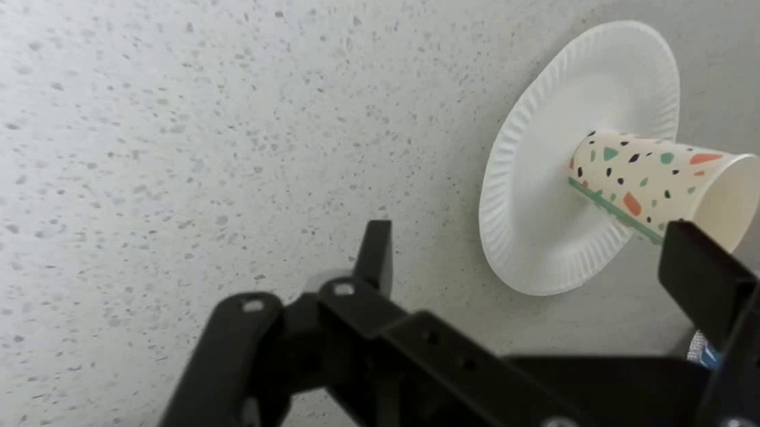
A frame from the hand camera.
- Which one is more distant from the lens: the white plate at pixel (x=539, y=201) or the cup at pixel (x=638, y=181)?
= white plate
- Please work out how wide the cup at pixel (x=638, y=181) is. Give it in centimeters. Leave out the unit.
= 7.1
